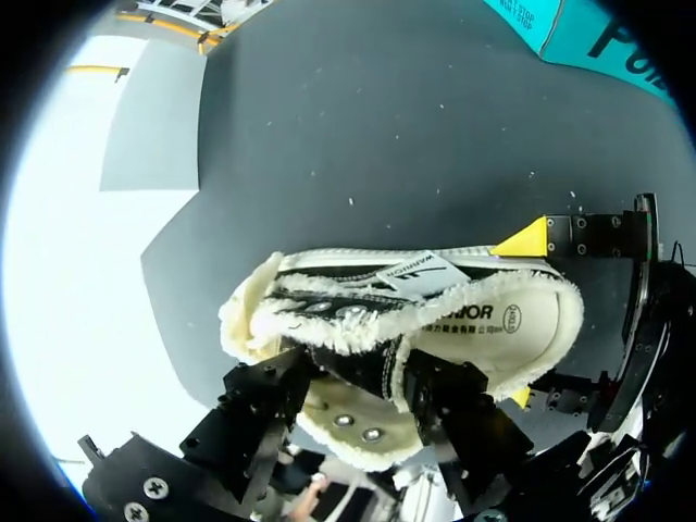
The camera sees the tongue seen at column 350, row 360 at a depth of 10.3cm.
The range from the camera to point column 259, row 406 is 6.3cm.
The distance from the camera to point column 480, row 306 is 12.3cm.
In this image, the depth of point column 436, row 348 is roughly 13.2cm.
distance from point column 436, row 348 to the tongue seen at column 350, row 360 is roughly 6.1cm
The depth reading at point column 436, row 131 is 13.3cm.
